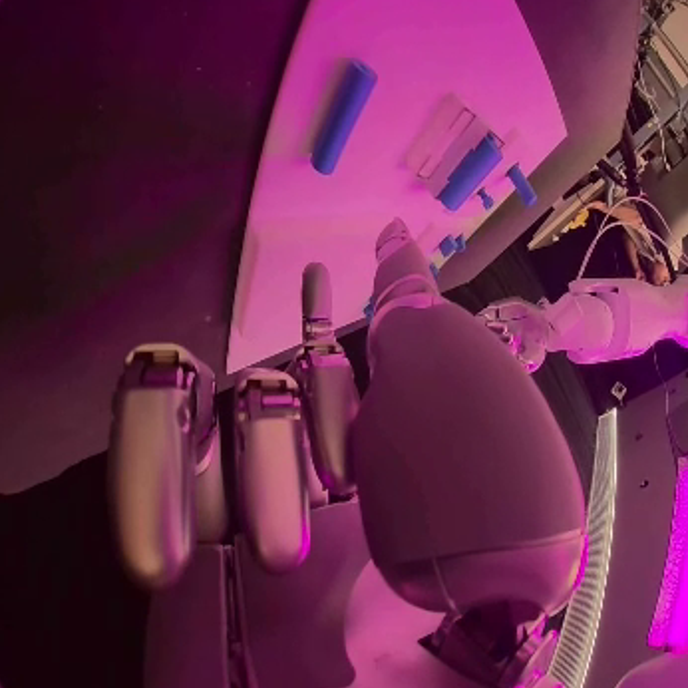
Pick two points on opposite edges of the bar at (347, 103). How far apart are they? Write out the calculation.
Actual span ≈ 4.9 cm
Endpoints: (316, 170), (365, 66)
Span in the image = √((365 − 316)² + (170 − 66)²) = 115 px
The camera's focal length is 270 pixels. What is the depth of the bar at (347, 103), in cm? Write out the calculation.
Depth = focal length × actual span / span in the image = 270 × 4.9 / 115 = 11.5 cm
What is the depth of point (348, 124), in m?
0.11
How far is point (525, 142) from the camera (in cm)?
24.3
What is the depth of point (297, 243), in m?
0.20
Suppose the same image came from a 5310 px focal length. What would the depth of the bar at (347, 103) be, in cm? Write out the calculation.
Depth = focal length × actual span / span in the image = 5310 × 4.9 / 115 = 226.3 cm
